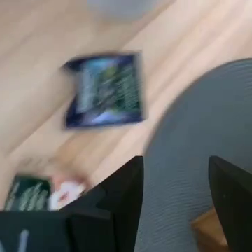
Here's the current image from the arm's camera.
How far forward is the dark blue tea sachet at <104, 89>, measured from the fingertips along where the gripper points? 100 millimeters
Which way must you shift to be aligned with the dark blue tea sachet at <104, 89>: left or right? Left
